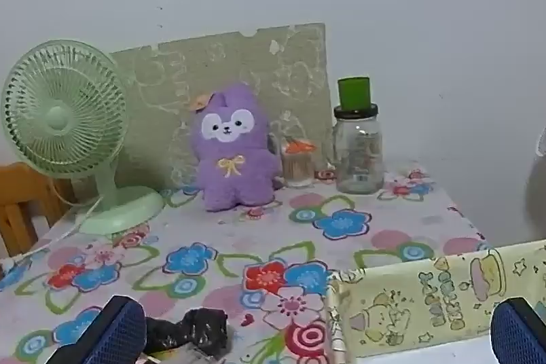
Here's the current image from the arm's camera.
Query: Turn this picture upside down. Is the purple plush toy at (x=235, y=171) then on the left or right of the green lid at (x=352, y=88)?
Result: Right
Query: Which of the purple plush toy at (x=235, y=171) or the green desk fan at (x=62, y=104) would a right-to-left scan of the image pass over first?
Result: The purple plush toy
